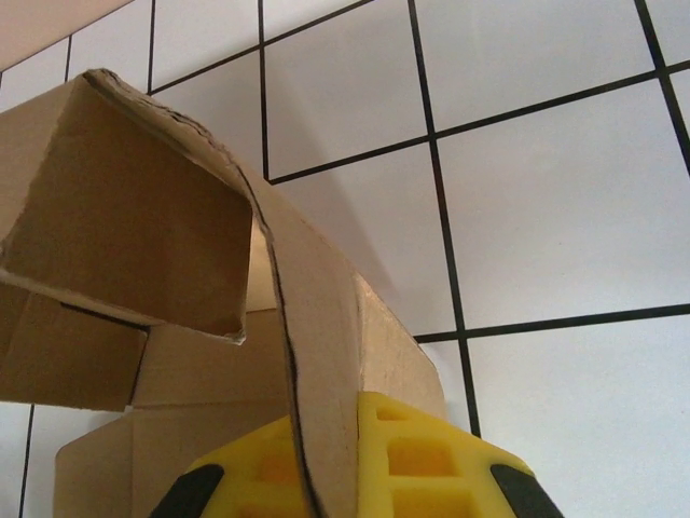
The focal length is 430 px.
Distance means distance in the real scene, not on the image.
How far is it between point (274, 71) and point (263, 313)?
15.4 cm

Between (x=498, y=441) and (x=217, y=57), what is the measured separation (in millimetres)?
291

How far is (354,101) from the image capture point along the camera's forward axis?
24.1 centimetres

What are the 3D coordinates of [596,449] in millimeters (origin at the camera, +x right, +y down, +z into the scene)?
(97, 72, 163)

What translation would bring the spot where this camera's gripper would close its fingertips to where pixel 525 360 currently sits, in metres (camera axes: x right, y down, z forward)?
(0.074, 0.007, 0.086)

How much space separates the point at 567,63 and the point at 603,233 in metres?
0.08

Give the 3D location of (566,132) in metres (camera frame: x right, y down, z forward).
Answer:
(0.100, -0.059, 0.191)

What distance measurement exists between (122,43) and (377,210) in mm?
277

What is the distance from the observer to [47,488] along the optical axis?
275 mm

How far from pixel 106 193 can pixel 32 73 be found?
1.343 feet

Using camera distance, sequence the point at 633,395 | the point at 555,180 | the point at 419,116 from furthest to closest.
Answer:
the point at 419,116 > the point at 555,180 > the point at 633,395

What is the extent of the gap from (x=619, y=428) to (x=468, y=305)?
0.07 m

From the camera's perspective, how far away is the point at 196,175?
11.3 cm

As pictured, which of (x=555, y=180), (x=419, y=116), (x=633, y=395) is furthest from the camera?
(x=419, y=116)

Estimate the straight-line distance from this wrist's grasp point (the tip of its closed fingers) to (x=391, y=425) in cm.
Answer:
2.1

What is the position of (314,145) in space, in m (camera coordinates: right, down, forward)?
(-0.018, -0.068, 0.246)

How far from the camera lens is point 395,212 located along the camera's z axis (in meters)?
0.22

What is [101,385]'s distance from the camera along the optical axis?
238 mm

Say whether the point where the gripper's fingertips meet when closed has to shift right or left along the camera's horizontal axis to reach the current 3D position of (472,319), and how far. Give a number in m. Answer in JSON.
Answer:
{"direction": "right", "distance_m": 0.055}

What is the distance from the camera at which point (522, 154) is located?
0.646ft

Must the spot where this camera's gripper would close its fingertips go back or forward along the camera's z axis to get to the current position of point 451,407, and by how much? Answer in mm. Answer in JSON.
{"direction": "forward", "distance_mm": 94}

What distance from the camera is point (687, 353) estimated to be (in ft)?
0.52

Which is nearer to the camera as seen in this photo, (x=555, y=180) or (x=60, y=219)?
(x=60, y=219)

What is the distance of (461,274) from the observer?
19.7cm

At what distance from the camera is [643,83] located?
0.599ft

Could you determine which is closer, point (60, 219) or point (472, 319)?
point (60, 219)

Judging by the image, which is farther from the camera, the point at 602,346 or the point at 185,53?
the point at 185,53
